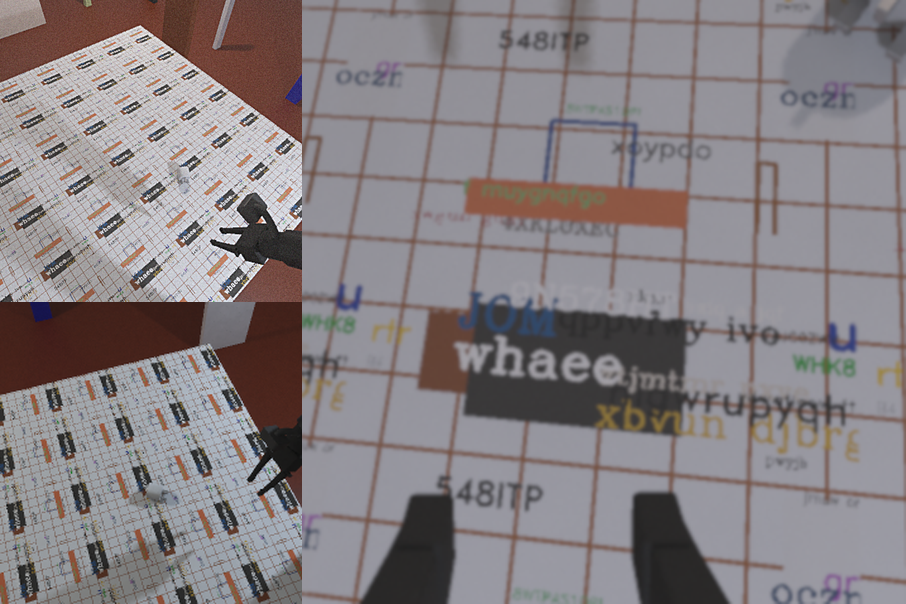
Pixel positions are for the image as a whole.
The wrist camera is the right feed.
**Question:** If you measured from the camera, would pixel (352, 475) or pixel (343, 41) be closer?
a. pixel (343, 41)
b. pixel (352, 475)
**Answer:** b.

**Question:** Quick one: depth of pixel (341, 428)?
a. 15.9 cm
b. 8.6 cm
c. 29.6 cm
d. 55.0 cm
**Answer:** c.

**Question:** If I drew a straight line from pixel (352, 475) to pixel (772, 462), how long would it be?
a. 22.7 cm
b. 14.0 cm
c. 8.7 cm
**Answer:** b.

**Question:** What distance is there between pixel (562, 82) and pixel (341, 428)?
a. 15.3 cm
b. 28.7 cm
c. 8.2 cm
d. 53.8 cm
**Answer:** a.

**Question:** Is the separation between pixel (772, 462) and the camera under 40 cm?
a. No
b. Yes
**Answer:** b.

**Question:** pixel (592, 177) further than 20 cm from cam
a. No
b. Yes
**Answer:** b.

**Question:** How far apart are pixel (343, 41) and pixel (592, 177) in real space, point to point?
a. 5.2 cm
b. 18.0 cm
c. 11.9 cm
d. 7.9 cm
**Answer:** c.

